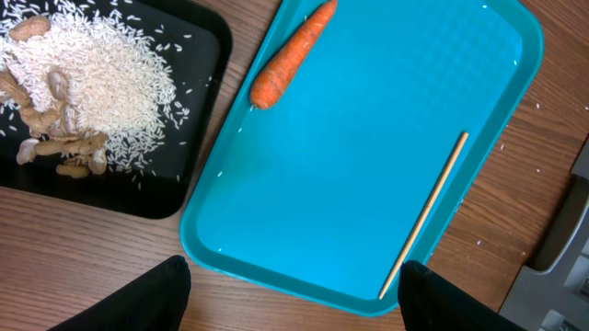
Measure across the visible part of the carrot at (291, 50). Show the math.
Actual size ≈ 2.2 cm
Endpoints: (284, 45), (304, 59)
Apparent size = √((304 − 284)² + (59 − 45)²) = 24 px
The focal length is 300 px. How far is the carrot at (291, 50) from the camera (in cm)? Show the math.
Depth = focal length × actual size / apparent size = 300 × 2.2 / 24 = 27.5 cm
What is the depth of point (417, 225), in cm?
38.5
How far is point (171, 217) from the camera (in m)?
0.309
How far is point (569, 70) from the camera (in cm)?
39.0
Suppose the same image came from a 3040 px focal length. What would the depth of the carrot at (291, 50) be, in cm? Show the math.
Depth = focal length × actual size / apparent size = 3040 × 2.2 / 24 = 278.7 cm
